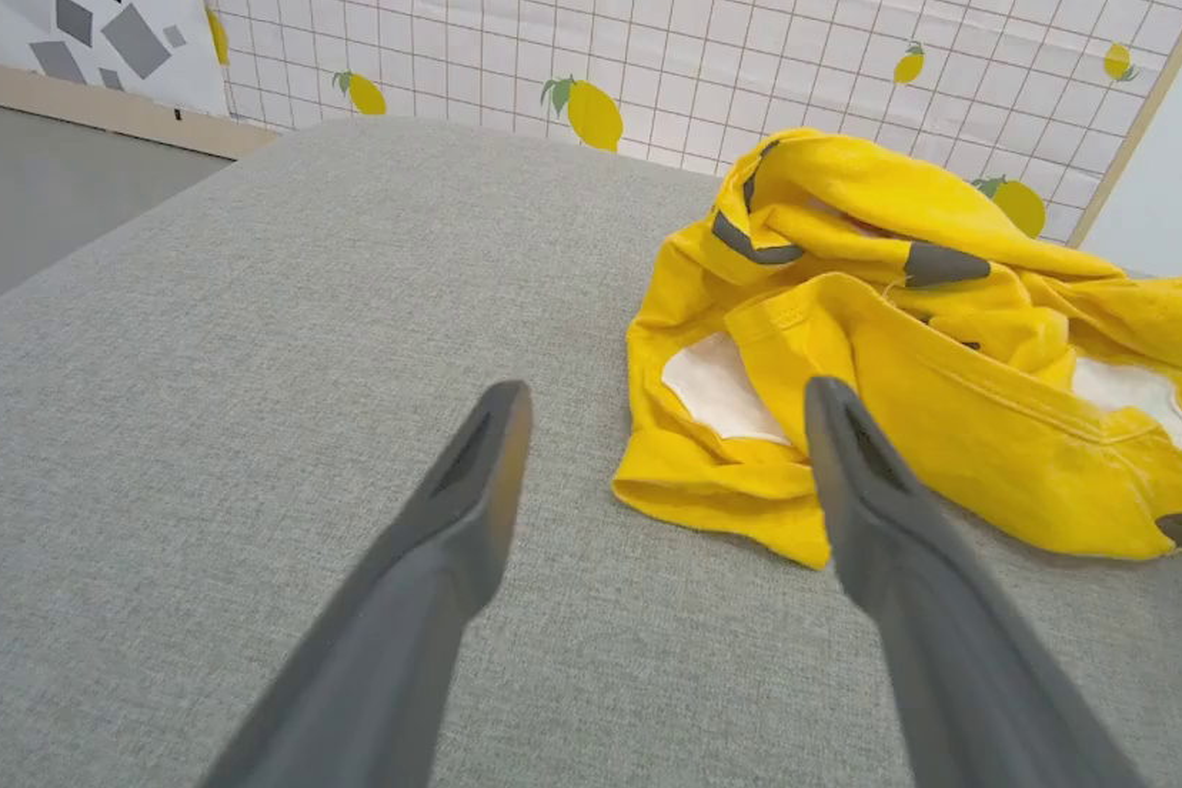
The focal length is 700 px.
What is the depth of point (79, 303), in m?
0.277
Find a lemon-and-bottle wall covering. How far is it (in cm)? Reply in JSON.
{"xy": [651, 10], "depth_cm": 85.8}
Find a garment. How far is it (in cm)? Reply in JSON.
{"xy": [854, 274], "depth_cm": 24.2}
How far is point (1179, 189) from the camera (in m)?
1.019
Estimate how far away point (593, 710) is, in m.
0.175
